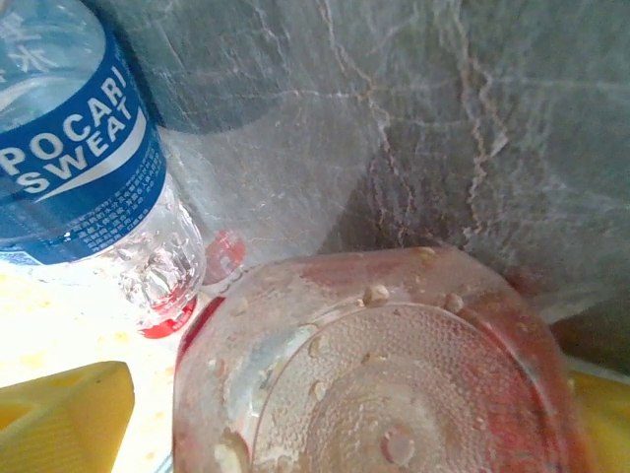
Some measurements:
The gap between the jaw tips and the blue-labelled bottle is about 7.6 centimetres.
